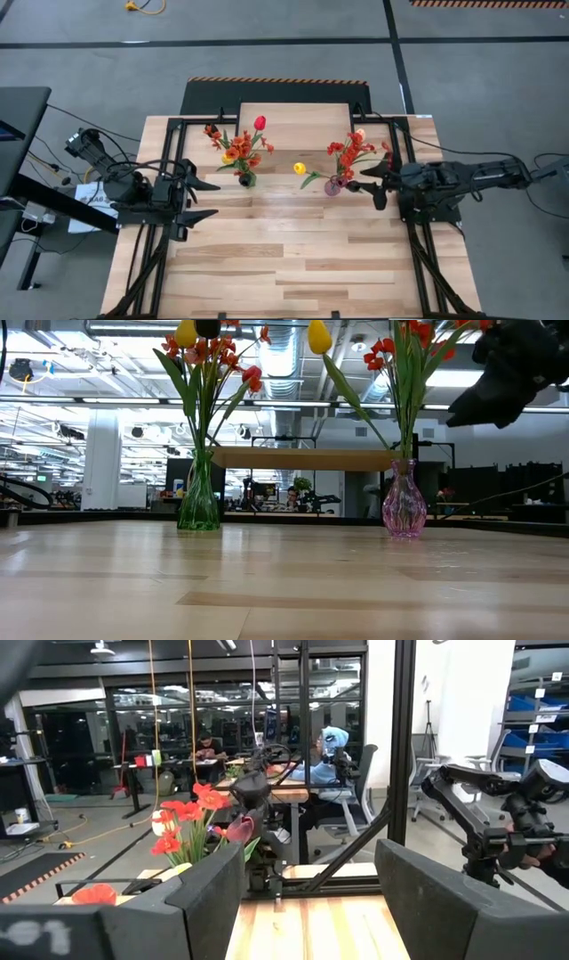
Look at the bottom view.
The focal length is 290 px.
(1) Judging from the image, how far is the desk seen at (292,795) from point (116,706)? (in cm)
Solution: Approximately 415.9 cm.
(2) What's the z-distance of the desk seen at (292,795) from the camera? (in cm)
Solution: Approximately 202.5 cm.
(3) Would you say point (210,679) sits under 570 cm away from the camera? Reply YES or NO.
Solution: YES.
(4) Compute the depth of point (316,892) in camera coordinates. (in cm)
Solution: Approximately 77.8 cm.
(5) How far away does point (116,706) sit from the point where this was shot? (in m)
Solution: Approximately 4.667 m.
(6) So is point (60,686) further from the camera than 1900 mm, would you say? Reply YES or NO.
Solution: YES.
